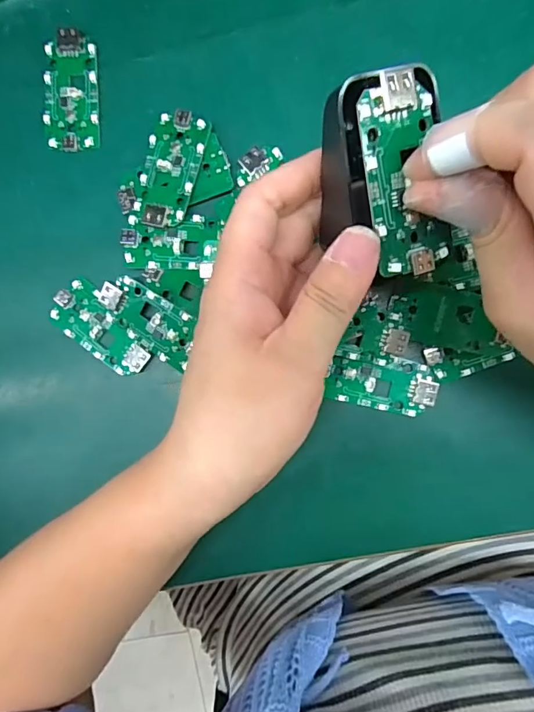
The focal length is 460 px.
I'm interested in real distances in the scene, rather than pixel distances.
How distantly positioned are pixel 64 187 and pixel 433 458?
0.257m

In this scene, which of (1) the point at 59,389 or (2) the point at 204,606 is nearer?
(1) the point at 59,389

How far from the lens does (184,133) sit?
252 millimetres

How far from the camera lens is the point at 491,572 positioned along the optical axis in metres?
0.290

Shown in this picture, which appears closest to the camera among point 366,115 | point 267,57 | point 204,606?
point 366,115

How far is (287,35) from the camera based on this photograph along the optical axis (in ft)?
0.823

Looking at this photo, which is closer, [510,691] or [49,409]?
[510,691]

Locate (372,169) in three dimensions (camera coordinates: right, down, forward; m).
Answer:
(0.035, -0.061, 0.153)

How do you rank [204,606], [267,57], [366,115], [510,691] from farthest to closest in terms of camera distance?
1. [204,606]
2. [267,57]
3. [510,691]
4. [366,115]

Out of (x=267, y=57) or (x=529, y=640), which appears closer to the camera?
(x=529, y=640)

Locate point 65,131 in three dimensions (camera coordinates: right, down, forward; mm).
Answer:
(-114, -127, 262)

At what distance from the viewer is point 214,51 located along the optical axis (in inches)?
10.02

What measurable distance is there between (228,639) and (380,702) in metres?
0.240

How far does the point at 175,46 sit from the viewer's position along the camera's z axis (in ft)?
0.843

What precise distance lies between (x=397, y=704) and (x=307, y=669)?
0.040 meters

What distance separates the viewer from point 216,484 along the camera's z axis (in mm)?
152

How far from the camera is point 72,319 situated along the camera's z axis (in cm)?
26.5

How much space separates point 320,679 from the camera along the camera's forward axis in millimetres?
213

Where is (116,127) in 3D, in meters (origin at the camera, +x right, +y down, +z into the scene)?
(-0.085, -0.128, 0.260)

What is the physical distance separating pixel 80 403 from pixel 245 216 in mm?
162

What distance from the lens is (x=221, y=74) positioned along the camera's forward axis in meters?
0.254

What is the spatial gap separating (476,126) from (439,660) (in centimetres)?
21.0

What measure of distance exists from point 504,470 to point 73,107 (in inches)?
12.32
